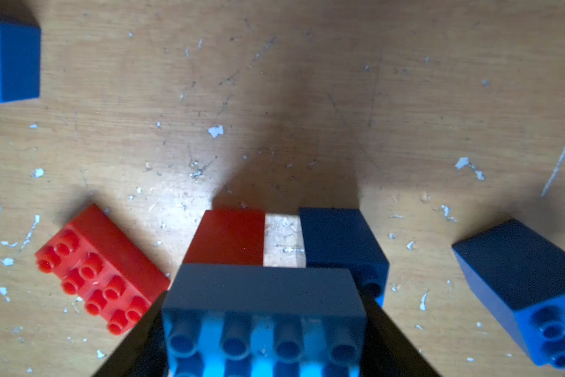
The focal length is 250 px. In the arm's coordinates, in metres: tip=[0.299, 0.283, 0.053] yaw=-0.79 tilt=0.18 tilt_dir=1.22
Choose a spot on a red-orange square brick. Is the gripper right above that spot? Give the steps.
Red-orange square brick: pixel (226, 237)
Going straight down, the gripper lands at: (254, 303)
Gap right in the picture ≈ -0.013 m
Gap up in the picture ≈ 0.012 m
Picture right, in the arm's axes = (cos(yaw), sin(yaw)) = (cos(-0.79), sin(-0.79)) = (0.704, -0.710)
Picture up, in the arm's axes = (-sin(yaw), cos(yaw)) = (0.710, 0.704)
Move = gap right × picture right + gap up × picture up = -0.013 × (0.704, -0.710) + 0.012 × (0.710, 0.704) = (-0.001, 0.018) m
New position = tip + move = (0.299, 0.283) + (-0.001, 0.018) = (0.298, 0.301) m
Length of the move = √((-0.001)² + 0.018²) = 0.018 m
Lined up (within 0.02 m)? 0.018 < 0.02, so yes
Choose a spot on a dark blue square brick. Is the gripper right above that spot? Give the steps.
Dark blue square brick: pixel (337, 239)
Going straight down, the gripper lands at: (254, 303)
Gap right in the picture ≈ 0.033 m
Gap up in the picture ≈ 0.016 m
Picture right, in the arm's axes = (cos(yaw), sin(yaw)) = (cos(-0.79), sin(-0.79)) = (0.704, -0.710)
Picture up, in the arm's axes = (-sin(yaw), cos(yaw)) = (0.710, 0.704)
Move = gap right × picture right + gap up × picture up = 0.033 × (0.704, -0.710) + 0.016 × (0.710, 0.704) = (0.035, -0.012) m
New position = tip + move = (0.299, 0.283) + (0.035, -0.012) = (0.334, 0.271) m
Length of the move = √(0.035² + (-0.012)²) = 0.037 m
Lined up (within 0.02 m)? 0.037 ≥ 0.02, so no
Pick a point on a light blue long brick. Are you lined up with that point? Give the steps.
Light blue long brick: pixel (263, 286)
Going straight down, the gripper lands at: (254, 303)
Gap right in the picture ≈ 0.004 m
Gap up in the picture ≈ 0.020 m
Picture right, in the arm's axes = (cos(yaw), sin(yaw)) = (cos(-0.79), sin(-0.79)) = (0.704, -0.710)
Picture up, in the arm's axes = (-sin(yaw), cos(yaw)) = (0.710, 0.704)
Move = gap right × picture right + gap up × picture up = 0.004 × (0.704, -0.710) + 0.020 × (0.710, 0.704) = (0.017, 0.011) m
New position = tip + move = (0.299, 0.283) + (0.017, 0.011) = (0.316, 0.294) m
Length of the move = √(0.017² + 0.011²) = 0.02025 m
Lined up (within 0.02 m)? 0.02025 ≥ 0.02, so no
